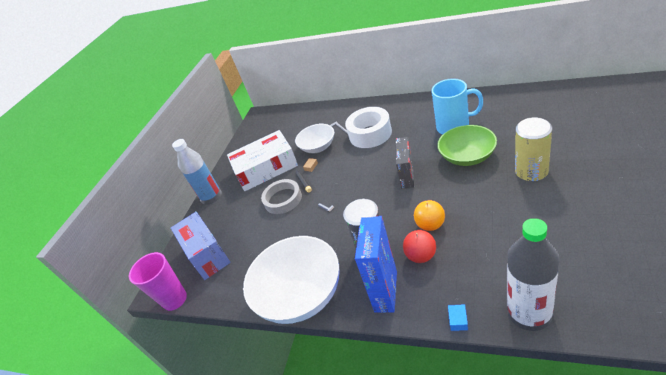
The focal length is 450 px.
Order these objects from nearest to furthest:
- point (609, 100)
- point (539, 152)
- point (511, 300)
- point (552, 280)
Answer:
point (552, 280) < point (511, 300) < point (539, 152) < point (609, 100)

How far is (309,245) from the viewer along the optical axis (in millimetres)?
924

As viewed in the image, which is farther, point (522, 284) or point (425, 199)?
point (425, 199)

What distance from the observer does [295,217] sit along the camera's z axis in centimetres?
106.0

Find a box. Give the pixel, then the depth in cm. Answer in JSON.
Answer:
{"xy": [200, 245], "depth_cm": 95.9}

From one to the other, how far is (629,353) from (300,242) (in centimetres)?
58.2

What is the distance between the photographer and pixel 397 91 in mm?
1362

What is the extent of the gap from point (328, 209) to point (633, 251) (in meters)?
0.593

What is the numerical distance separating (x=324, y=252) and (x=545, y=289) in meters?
0.412

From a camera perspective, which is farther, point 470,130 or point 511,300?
point 470,130

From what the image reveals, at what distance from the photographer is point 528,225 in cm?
61.4

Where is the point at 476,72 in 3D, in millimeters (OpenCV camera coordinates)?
(399, -320, 1258)

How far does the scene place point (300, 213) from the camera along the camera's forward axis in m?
1.066

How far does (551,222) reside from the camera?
34.13 inches

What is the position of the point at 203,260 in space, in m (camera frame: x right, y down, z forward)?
(-0.276, 0.154, 0.961)

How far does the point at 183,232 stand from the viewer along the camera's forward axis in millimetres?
1004

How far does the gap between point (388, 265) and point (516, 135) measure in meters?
0.380

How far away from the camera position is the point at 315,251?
0.921 metres

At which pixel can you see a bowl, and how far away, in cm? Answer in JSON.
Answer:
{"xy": [315, 138], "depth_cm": 125.8}
